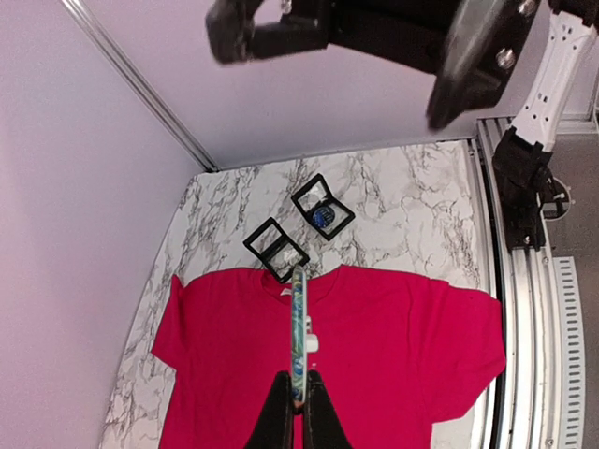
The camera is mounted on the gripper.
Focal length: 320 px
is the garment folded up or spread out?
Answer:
spread out
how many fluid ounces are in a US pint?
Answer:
16 fluid ounces
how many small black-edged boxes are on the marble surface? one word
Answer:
Two
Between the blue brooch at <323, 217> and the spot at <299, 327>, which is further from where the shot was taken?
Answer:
The farther one is the blue brooch.
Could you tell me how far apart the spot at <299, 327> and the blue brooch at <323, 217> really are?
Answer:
The distance is about 51.2 cm.
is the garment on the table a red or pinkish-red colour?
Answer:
Yes, it's a pinkish red.
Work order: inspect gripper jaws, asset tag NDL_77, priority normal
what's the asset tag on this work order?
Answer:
The asset tag is NDL_77.
